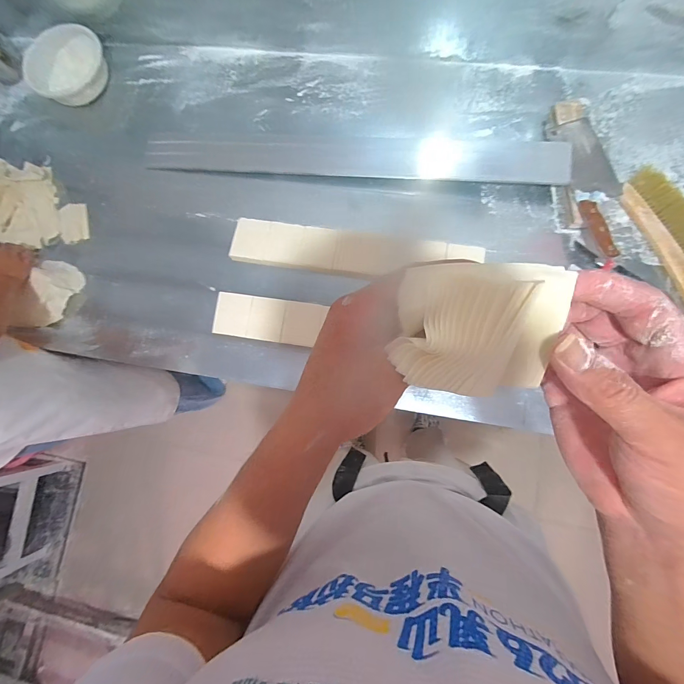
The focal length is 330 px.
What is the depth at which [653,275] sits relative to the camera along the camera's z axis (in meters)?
0.692

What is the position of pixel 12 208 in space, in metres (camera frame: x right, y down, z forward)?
(-0.819, -0.332, 0.829)

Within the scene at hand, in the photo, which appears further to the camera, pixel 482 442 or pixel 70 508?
pixel 70 508

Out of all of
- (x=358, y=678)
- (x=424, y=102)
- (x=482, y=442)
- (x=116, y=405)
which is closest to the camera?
(x=358, y=678)

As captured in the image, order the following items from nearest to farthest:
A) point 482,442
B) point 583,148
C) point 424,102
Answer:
point 583,148
point 424,102
point 482,442

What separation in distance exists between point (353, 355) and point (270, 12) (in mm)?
974

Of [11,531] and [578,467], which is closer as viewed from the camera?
[578,467]

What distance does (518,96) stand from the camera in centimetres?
75.9

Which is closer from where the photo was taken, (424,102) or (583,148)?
(583,148)

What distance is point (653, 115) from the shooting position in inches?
28.48

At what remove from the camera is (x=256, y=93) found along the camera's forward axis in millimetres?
825

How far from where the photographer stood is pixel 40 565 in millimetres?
1506

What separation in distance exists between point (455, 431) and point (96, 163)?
1465 millimetres

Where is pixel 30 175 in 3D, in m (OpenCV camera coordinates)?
(-0.778, -0.417, 0.833)

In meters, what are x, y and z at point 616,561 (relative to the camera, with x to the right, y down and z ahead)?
(0.184, 0.147, 0.223)

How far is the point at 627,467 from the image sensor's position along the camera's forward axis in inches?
6.82

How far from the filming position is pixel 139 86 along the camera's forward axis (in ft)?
2.823

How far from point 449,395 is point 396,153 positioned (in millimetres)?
563

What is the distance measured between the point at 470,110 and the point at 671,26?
37.6cm

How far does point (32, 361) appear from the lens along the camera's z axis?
67.3 cm

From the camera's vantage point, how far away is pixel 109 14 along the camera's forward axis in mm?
827

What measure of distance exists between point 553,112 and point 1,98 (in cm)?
139.6

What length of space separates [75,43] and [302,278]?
86.0cm
